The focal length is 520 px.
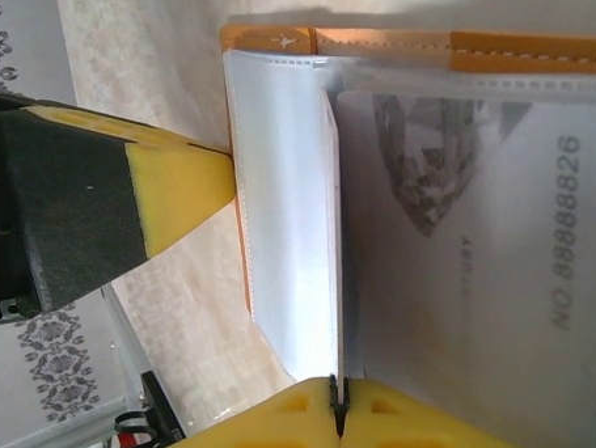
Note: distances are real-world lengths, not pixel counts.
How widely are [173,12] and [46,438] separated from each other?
0.73m

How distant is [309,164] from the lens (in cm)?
12.1

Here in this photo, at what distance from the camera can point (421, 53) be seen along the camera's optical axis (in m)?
0.09

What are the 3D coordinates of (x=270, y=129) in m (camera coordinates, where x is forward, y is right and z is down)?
(0.135, -0.007, -0.025)

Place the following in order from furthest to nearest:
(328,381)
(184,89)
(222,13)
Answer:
1. (184,89)
2. (222,13)
3. (328,381)

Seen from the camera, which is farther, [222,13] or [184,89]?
[184,89]

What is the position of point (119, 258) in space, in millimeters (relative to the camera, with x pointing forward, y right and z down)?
(157, -52, 10)

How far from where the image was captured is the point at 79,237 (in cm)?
15.3

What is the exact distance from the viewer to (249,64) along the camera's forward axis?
13.8 cm

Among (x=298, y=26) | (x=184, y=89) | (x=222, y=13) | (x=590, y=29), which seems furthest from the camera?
(x=184, y=89)

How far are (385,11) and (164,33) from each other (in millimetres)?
144

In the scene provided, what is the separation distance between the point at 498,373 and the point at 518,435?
1.1cm

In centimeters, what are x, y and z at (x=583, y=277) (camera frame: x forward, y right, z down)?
(6.6, 3.8, 0.7)

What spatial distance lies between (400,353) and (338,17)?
74 mm

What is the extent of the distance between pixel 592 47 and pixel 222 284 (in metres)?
0.20

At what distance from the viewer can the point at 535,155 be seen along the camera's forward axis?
6.8 cm

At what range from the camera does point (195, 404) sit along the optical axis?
36.4 cm

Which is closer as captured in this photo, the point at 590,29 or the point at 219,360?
the point at 590,29

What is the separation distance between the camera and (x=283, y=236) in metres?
0.14

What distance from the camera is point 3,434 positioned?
28.44 inches

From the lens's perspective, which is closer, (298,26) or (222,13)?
(298,26)

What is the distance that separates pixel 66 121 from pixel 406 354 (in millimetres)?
113

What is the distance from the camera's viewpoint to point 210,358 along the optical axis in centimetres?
29.4
